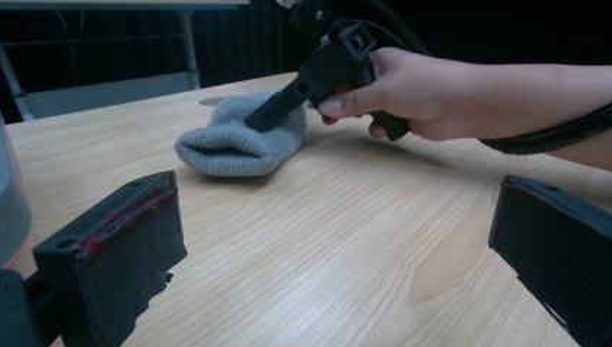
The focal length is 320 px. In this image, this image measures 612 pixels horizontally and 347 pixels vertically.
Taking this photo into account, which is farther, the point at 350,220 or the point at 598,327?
the point at 350,220

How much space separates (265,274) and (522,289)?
13.6 cm

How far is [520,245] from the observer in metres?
0.081

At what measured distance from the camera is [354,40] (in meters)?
0.249

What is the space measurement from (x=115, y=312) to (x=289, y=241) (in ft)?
0.458

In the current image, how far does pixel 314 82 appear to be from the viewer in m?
0.258

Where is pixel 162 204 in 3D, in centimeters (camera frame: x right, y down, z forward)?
(-3.6, 0.8, 7.9)

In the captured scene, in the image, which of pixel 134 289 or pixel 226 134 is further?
pixel 226 134

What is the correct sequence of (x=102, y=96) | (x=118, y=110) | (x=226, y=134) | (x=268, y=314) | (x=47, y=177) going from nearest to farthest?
(x=268, y=314) → (x=226, y=134) → (x=47, y=177) → (x=118, y=110) → (x=102, y=96)

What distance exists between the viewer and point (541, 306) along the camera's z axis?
15.6 centimetres

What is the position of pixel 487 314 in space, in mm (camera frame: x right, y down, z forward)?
(88, 68, 152)

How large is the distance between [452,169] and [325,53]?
15.4 centimetres

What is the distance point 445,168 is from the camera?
292 millimetres

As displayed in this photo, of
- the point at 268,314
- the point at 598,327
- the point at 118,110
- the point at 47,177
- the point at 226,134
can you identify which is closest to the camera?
the point at 598,327

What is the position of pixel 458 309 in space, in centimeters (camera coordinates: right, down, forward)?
(7.5, 6.7, 15.4)

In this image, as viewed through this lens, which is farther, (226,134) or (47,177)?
(47,177)

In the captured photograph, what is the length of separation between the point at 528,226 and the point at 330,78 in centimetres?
20.4

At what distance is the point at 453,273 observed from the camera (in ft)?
0.577

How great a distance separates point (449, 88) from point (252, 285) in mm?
203

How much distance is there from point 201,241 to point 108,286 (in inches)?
5.56

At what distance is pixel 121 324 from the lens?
0.064 m

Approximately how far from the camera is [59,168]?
0.922 feet

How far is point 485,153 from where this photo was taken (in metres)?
0.322
